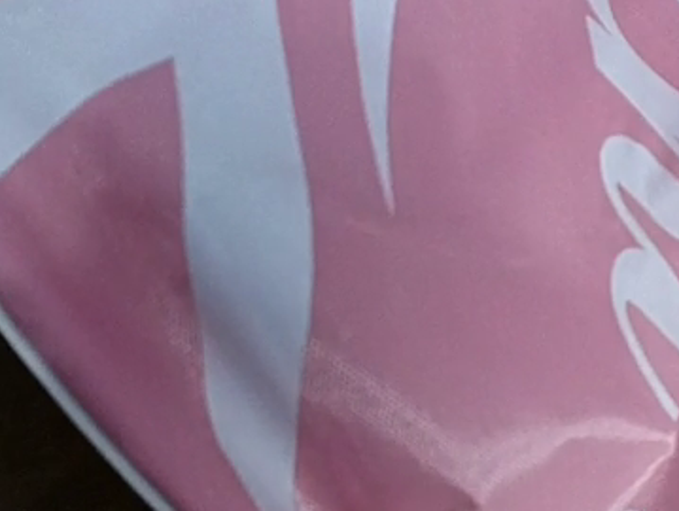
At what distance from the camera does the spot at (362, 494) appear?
Roughly 9.5 cm

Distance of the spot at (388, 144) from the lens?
Roughly 11.9 cm

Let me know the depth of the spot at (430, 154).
Roughly 12.3 cm

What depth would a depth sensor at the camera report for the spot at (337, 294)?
Roughly 10.7 cm

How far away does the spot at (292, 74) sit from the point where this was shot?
Roughly 11.3 cm

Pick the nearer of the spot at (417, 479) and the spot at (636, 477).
The spot at (417, 479)

